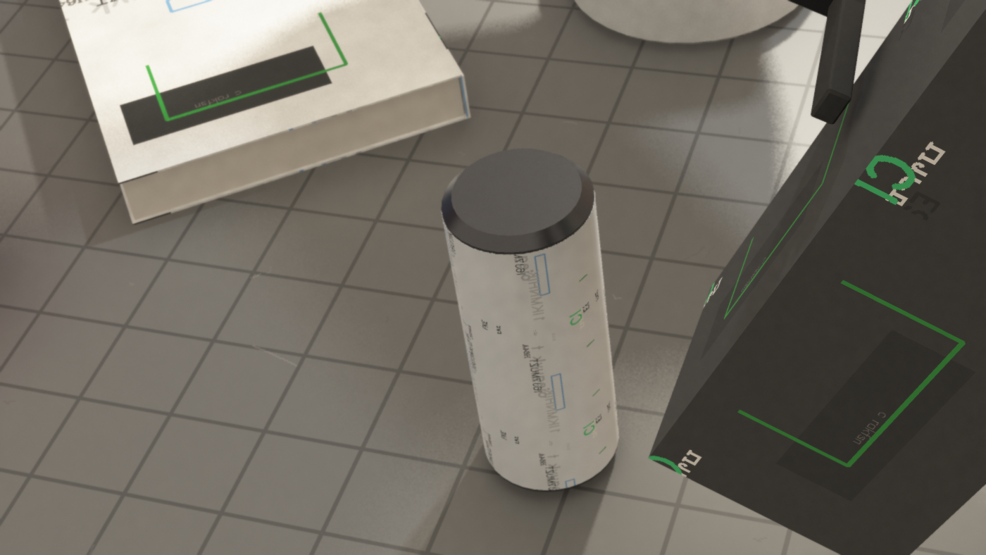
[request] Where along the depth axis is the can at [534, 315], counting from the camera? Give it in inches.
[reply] Its depth is about 23.9 inches.
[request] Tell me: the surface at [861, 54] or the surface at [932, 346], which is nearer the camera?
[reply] The surface at [932, 346] is closer to the camera.
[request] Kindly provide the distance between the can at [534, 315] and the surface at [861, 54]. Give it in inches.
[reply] 12.5 inches
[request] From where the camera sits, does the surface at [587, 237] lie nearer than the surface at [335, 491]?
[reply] Yes.
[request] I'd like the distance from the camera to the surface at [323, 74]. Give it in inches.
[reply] The surface at [323, 74] sits about 33.3 inches away.
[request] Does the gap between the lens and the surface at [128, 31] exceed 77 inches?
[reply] No.
